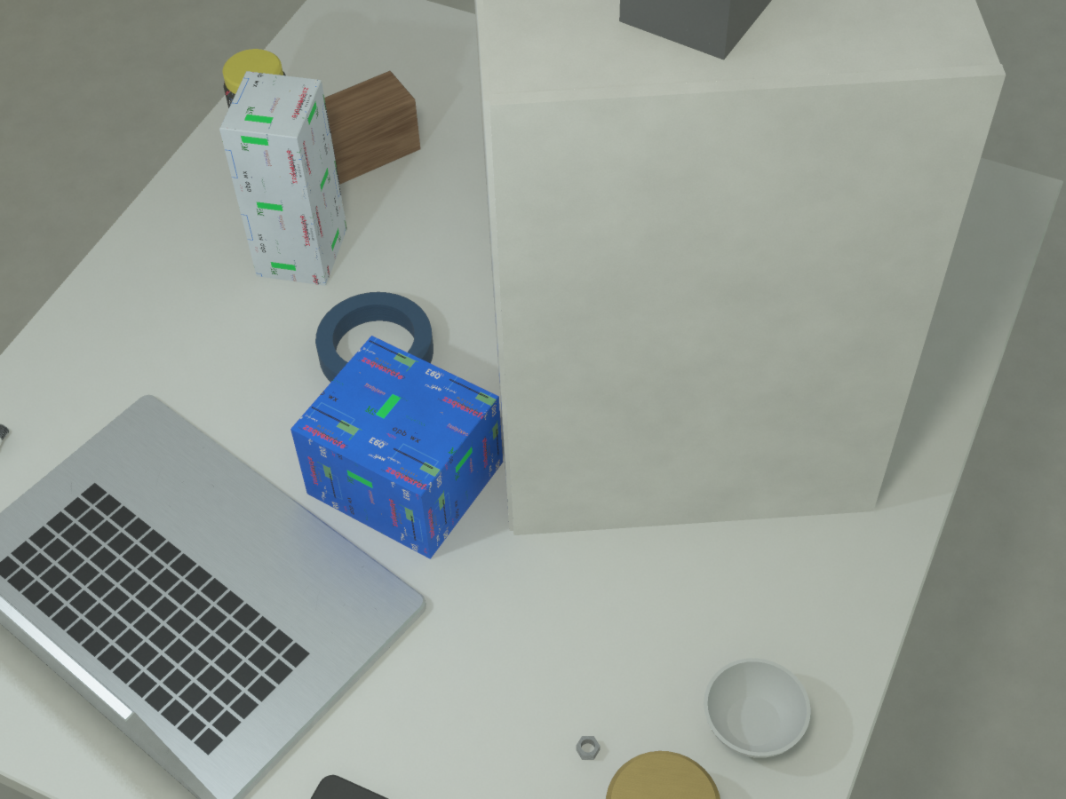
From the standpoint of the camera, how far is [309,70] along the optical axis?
5.348 feet

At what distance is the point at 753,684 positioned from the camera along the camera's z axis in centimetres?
116.3

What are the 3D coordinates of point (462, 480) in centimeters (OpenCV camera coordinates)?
(-5.9, 6.8, 123.7)

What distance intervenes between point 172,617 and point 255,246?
15.13 inches

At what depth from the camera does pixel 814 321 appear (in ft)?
3.477

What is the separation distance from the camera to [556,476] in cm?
119.5

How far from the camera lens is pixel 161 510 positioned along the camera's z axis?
50.02 inches

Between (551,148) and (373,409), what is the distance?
382 millimetres

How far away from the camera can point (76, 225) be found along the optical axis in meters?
2.645

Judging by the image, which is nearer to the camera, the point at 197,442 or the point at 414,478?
the point at 414,478

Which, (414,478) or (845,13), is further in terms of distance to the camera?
(414,478)

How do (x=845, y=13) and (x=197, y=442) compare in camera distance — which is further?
(x=197, y=442)

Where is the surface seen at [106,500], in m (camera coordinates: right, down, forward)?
(-0.368, 0.087, 1.277)

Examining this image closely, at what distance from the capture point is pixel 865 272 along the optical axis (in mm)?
1020

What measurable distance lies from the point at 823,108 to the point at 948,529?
1.451 m

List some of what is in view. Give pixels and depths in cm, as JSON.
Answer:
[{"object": "block", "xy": [371, 125], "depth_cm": 148.7}, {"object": "laptop", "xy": [192, 598], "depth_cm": 121.6}]

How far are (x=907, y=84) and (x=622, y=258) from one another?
0.713 feet

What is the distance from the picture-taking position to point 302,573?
48.41 inches
